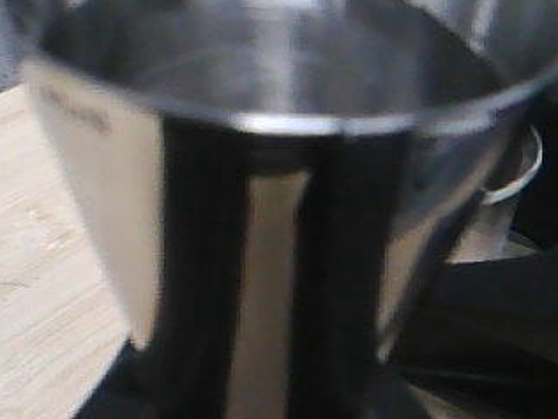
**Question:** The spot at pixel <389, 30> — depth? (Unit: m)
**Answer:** I'd estimate 0.098 m.

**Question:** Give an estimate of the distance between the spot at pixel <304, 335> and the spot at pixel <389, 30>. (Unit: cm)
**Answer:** Roughly 4.2 cm.

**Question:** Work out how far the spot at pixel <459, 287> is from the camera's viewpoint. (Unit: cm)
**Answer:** About 18.5 cm.

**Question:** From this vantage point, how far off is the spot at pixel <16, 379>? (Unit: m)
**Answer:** Somewhere near 0.211 m.

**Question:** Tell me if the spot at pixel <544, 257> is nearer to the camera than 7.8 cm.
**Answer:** No

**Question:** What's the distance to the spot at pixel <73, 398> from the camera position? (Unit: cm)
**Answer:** Looks like 20.8 cm.

